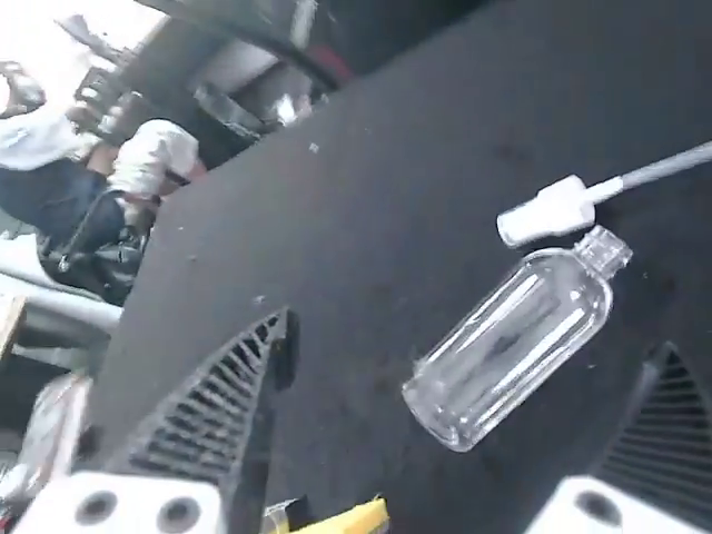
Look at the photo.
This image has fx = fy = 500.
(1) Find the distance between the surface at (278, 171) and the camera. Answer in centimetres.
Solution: 51.3cm.
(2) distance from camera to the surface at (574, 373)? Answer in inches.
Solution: 8.4in.
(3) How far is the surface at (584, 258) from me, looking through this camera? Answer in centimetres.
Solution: 19.9cm.
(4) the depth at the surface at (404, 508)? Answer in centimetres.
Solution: 24.8cm.
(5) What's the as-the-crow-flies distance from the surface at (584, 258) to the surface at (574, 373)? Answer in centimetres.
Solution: 5.0cm.
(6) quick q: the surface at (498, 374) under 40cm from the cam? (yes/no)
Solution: Yes.
